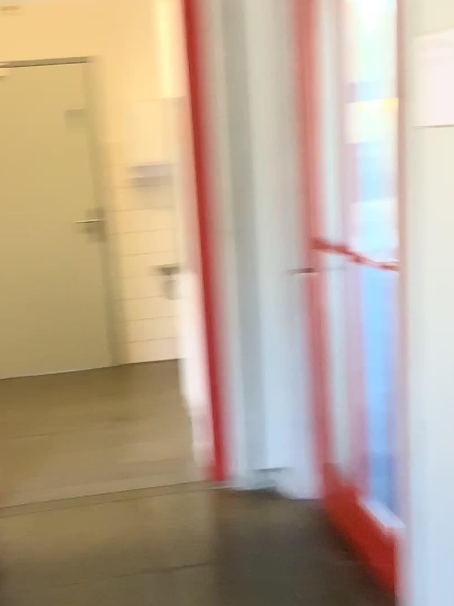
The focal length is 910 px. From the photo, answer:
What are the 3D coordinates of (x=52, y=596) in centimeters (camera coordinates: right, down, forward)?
(-60, 101, 308)

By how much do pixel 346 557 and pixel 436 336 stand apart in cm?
123

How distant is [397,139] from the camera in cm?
235

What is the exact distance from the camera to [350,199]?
323cm

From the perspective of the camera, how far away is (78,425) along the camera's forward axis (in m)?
4.94

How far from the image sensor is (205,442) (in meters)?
4.09

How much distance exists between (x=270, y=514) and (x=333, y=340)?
31.1 inches

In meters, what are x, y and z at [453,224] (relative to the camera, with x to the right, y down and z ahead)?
(0.53, -0.18, 2.19)

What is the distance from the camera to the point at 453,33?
208 centimetres

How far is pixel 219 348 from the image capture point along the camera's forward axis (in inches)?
153

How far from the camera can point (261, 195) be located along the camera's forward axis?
372cm

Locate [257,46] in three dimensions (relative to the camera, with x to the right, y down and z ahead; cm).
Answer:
(12, -101, 363)

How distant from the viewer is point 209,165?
376cm

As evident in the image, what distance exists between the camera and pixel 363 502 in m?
3.21
